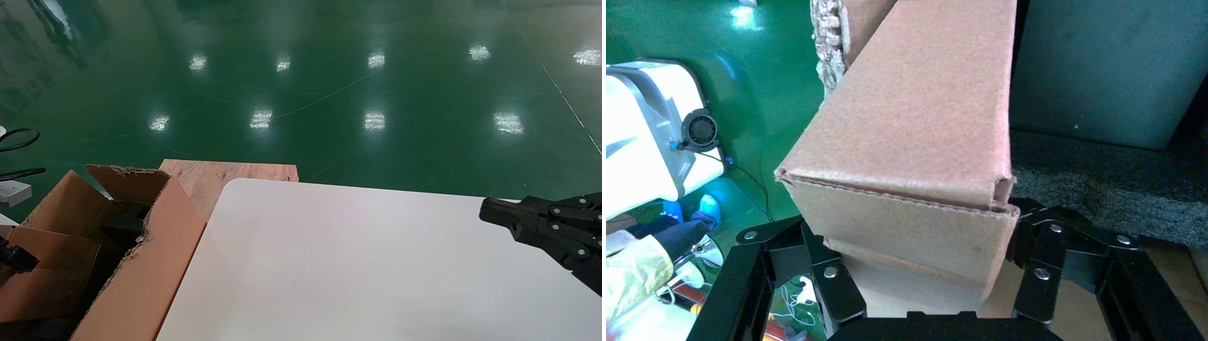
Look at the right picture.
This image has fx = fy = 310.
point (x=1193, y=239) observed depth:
26.0 centimeters
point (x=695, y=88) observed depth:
147.4 centimeters
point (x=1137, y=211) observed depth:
26.8 centimeters
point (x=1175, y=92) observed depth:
29.8 centimeters
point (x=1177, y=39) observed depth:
27.8 centimeters
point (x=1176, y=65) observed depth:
28.7 centimeters
